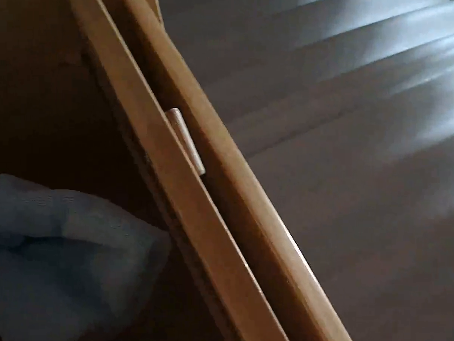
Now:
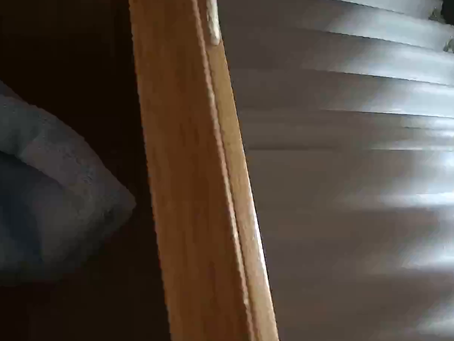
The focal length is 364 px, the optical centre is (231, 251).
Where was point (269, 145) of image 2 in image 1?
[285, 135]
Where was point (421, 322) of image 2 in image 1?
out of view
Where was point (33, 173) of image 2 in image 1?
[79, 245]
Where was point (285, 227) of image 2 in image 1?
[332, 204]
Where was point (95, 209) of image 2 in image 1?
[139, 255]
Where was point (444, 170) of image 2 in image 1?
out of view
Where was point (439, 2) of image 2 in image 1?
out of view
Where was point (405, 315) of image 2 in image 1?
out of view
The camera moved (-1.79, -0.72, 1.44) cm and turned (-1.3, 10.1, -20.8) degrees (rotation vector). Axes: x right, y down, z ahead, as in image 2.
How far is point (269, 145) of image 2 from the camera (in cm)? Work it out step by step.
In image 1: (285, 135)
Lens distortion: small
Without the rotation = (285, 135) rotated by (1.3, -10.1, 20.8) degrees = (261, 143)
Parallax in x = 261 - 269 = -8 px, too small to triangulate
Estimated depth: about 124.3 cm
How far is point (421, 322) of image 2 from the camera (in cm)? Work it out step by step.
In image 1: out of view, so can't triangulate
Estimated depth: about 124.6 cm
